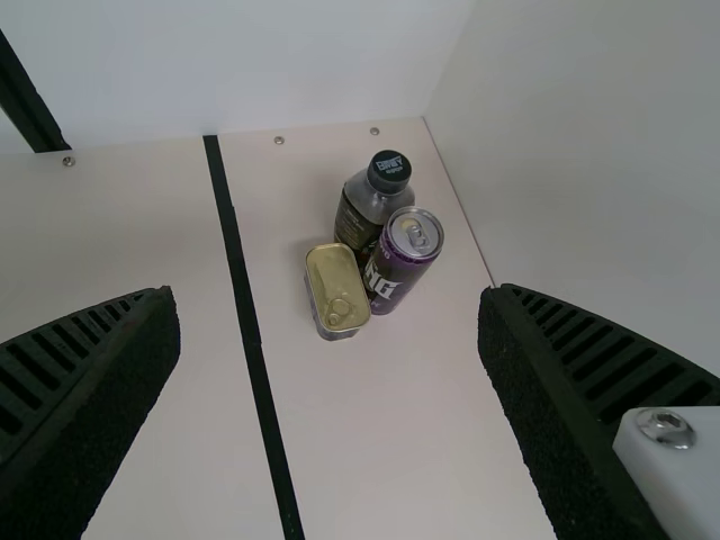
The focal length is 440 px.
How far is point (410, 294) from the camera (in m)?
0.545
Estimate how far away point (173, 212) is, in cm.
52.9
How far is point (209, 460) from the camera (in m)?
0.426
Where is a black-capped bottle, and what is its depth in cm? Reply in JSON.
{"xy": [378, 190], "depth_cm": 42.0}
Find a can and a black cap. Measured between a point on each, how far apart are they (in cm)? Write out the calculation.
Can: at (408, 246), depth ~ 39.8 cm
Black cap: at (388, 171), depth ~ 41.0 cm
Difference in the image plane ~ 7.2 cm
Depth difference = 41.0 - 39.8 = 1.2 cm
Total distance = sqrt(difference in the image plane**2 + depth difference**2) = sqrt(7.2**2 + 1.2**2) = 7.3 cm
